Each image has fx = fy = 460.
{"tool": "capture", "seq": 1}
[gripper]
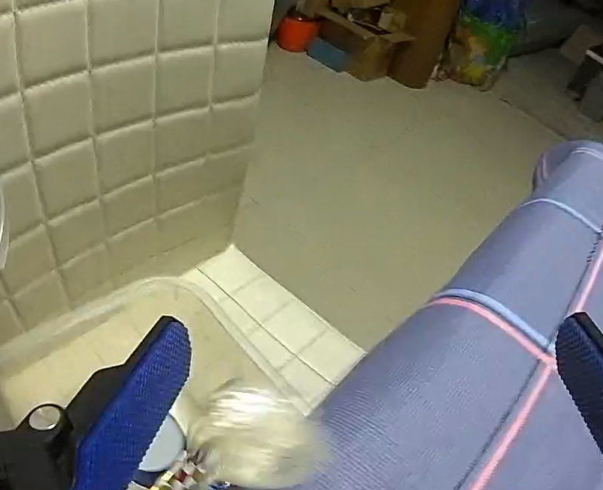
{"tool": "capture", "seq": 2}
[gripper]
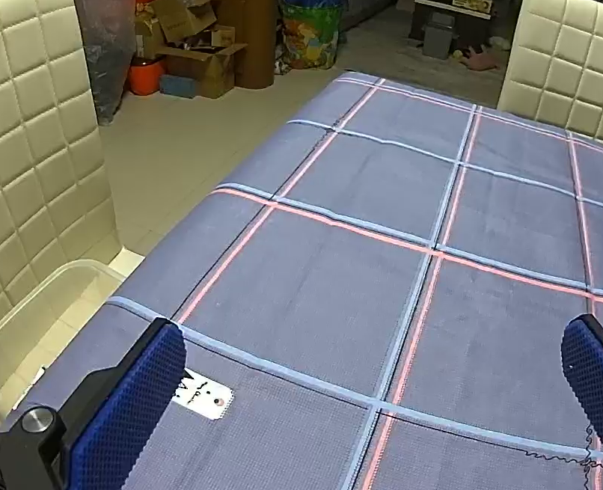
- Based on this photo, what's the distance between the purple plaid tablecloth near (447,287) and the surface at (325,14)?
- approx 2.57 m
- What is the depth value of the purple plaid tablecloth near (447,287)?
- 0.37 m from the camera.
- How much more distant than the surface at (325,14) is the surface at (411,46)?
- by 0.70 m
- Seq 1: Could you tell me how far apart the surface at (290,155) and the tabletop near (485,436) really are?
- 1.48 m
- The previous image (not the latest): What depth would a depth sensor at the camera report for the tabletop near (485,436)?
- Its depth is about 0.20 m.
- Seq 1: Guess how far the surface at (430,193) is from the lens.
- Looks like 1.64 m.
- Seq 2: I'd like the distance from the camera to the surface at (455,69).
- It's about 2.93 m away.
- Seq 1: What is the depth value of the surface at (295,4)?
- Roughly 2.06 m.
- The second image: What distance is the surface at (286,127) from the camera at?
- Around 0.56 m.
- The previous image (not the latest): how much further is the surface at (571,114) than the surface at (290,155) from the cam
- The surface at (571,114) is 0.95 m farther back.
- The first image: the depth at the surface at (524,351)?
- Looks like 0.24 m.
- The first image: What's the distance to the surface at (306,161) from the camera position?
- The depth is 1.62 m.
